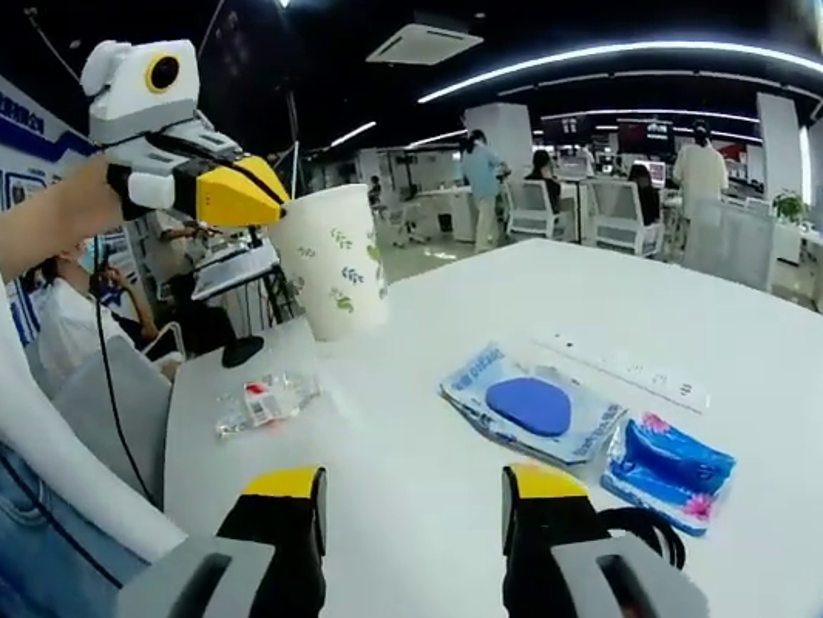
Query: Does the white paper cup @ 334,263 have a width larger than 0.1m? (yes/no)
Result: No
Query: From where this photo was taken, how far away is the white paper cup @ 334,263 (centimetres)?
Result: About 16.6cm.
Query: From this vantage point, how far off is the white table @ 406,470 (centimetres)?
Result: About 30.4cm.
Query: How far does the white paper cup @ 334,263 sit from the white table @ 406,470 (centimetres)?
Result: About 22.9cm.
